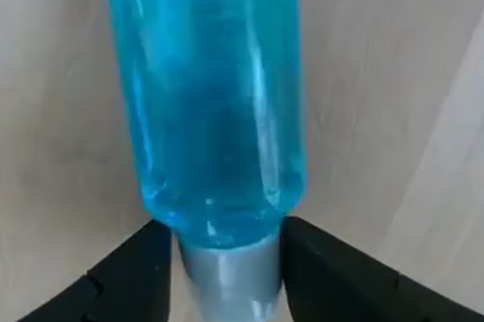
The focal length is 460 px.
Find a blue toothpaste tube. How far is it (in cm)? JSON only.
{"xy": [207, 77], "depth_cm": 8.2}
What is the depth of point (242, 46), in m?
0.080
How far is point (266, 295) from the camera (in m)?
0.103
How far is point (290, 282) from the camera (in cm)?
9.8
